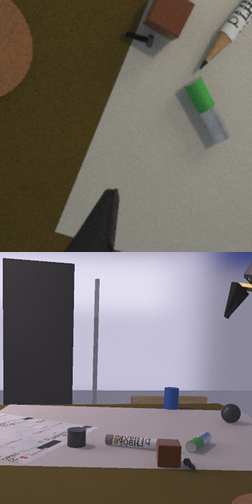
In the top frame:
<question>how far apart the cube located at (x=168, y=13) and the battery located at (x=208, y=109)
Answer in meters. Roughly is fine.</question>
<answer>0.09 meters.</answer>
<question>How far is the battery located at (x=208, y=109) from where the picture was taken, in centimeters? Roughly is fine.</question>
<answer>31 centimeters.</answer>
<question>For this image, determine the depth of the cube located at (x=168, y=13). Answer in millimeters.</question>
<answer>278 millimeters.</answer>
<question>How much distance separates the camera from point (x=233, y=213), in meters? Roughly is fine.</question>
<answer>0.35 meters.</answer>
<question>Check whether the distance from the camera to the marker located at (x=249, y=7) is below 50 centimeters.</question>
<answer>Yes.</answer>
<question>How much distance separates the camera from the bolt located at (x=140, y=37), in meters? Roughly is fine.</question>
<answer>0.30 meters.</answer>
